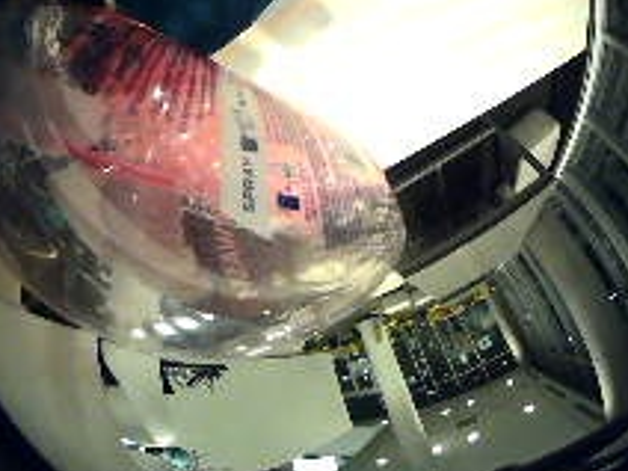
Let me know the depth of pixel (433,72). 0.24 m
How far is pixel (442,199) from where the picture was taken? 1.55 m
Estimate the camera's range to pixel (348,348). 4.72 m
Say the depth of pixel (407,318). 4.90 m
